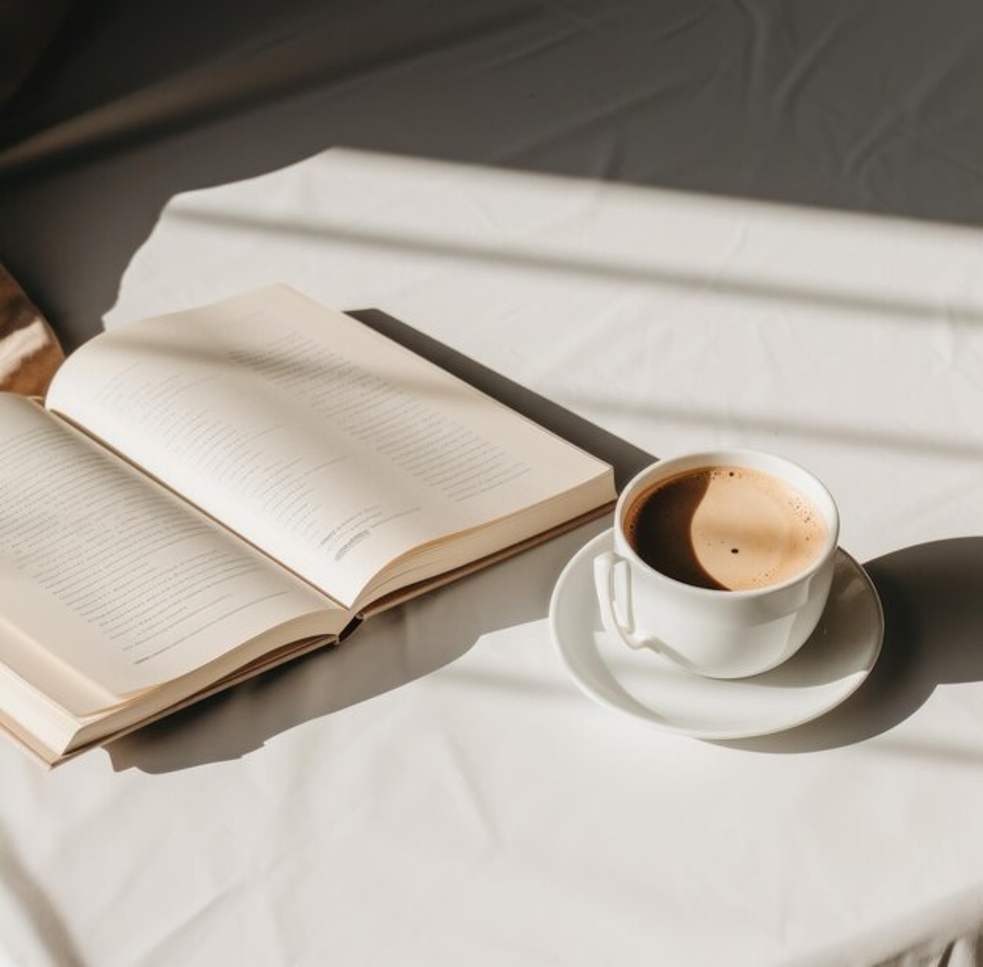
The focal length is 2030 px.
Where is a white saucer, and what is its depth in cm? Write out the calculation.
Pixel: (719, 697)
Opposite edges: (559, 653), (870, 666)
Size in the image = sqrt((870 - 559)^2 + (666 - 653)^2) = 311 px
Actual size ≈ 13.6 cm
Depth = focal length * actual size / size in the image = 2030 * 13.6 / 311 = 88.8 cm
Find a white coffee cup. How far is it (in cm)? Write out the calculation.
Pixel: (710, 609)
Opposite edges: (600, 609), (833, 559)
Size in the image = sqrt((833 - 600)^2 + (609 - 559)^2) = 238 px
Actual size ≈ 10.1 cm
Depth = focal length * actual size / size in the image = 2030 * 10.1 / 238 = 86.1 cm
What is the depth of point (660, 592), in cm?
86.1
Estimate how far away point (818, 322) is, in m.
1.126
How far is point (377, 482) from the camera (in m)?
0.979
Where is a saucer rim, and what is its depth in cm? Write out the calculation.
Pixel: (710, 682)
Opposite edges: (550, 634), (861, 682)
Size in the image = sqrt((861 - 550)^2 + (682 - 634)^2) = 315 px
Actual size ≈ 13.5 cm
Depth = focal length * actual size / size in the image = 2030 * 13.5 / 315 = 87.0 cm
